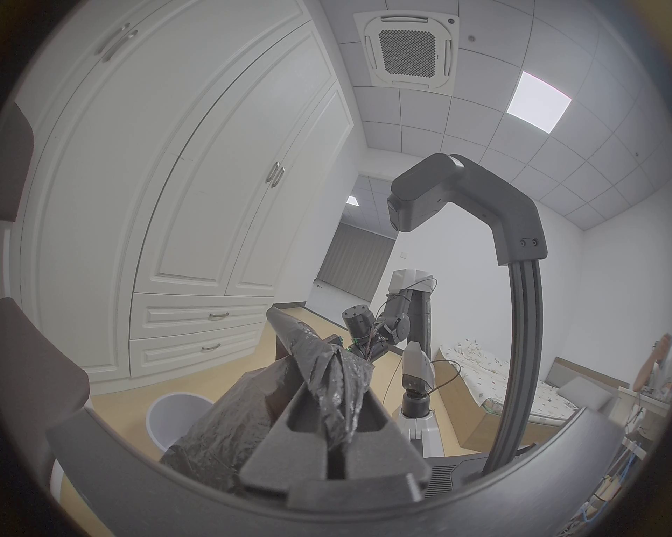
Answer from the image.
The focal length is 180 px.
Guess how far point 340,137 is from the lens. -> about 104.7 centimeters
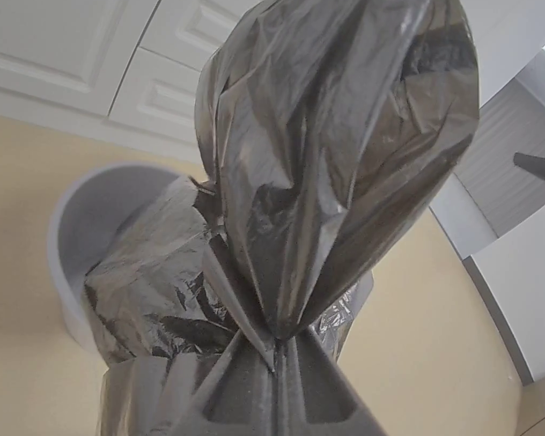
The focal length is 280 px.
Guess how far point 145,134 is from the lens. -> about 59.6 centimeters
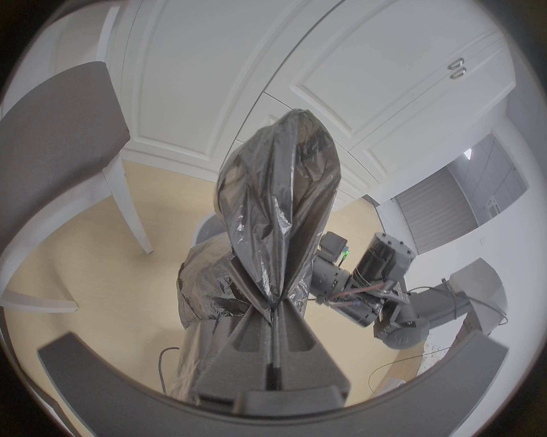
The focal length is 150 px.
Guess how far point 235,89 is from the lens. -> about 30.6 centimeters
